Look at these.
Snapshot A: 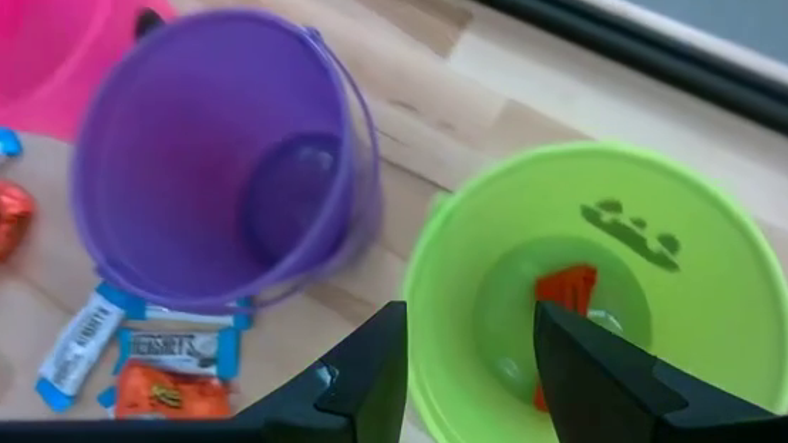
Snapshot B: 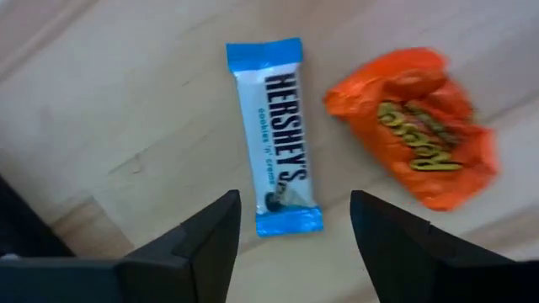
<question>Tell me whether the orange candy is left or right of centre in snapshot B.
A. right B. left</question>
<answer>A</answer>
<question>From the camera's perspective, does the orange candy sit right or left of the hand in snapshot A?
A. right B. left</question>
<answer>B</answer>
